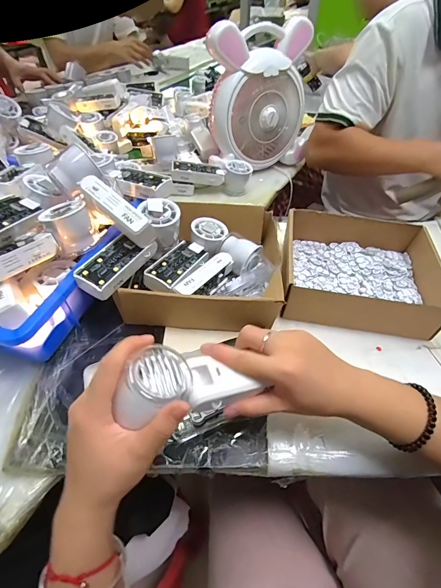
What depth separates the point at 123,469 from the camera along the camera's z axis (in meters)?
0.23

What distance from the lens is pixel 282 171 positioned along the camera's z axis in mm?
790

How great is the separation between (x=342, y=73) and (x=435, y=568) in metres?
0.85

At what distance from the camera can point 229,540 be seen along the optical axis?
471 mm

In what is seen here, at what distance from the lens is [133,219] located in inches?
14.87

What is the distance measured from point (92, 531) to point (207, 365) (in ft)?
0.48

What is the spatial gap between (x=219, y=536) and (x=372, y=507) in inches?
9.13

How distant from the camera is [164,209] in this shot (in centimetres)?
43.6

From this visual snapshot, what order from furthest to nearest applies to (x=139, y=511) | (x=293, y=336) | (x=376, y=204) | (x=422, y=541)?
1. (x=376, y=204)
2. (x=139, y=511)
3. (x=422, y=541)
4. (x=293, y=336)

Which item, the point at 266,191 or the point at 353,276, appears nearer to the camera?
the point at 353,276

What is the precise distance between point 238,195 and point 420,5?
489mm

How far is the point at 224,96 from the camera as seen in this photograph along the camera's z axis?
2.102ft

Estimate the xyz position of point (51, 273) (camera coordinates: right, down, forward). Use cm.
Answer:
(-22.0, -2.7, 41.1)

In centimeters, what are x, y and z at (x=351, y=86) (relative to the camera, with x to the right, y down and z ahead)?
(27.3, -43.1, 65.8)

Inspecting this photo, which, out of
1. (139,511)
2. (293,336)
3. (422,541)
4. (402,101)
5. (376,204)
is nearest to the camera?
(293,336)

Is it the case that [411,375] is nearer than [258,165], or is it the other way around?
[411,375]

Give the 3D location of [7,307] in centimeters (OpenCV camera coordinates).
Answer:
(-22.3, 1.4, 33.1)

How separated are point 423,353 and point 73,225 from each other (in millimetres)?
483

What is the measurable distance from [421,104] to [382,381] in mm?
682

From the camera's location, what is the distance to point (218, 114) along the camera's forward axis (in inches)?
25.84

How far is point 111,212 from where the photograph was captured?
0.38 m

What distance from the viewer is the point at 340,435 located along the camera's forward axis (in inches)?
13.43

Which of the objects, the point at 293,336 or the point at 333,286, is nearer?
the point at 293,336
